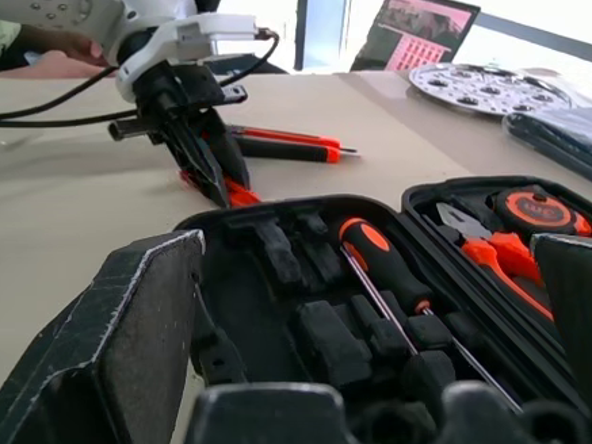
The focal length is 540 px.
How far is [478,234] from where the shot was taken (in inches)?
13.08

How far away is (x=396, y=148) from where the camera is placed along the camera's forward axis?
52.2 cm

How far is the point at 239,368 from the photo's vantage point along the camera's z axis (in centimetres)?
22.1

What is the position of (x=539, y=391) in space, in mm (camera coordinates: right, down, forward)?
(105, 73, 222)

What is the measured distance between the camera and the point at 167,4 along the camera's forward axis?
0.394 meters

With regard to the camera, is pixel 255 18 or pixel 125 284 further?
pixel 255 18

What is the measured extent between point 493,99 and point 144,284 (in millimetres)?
651

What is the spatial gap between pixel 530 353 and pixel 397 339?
60 millimetres

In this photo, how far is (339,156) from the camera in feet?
1.609

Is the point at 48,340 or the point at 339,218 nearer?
the point at 48,340

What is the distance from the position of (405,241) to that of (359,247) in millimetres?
29

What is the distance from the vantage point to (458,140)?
55.7 cm

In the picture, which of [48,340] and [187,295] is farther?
[187,295]

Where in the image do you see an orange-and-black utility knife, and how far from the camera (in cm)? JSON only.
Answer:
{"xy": [293, 144], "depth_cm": 46.6}

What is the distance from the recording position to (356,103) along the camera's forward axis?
0.630 m

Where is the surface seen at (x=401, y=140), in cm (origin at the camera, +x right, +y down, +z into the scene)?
(10.8, -8.4, 54.3)

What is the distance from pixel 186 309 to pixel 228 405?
0.153 feet

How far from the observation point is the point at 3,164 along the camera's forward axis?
1.375ft
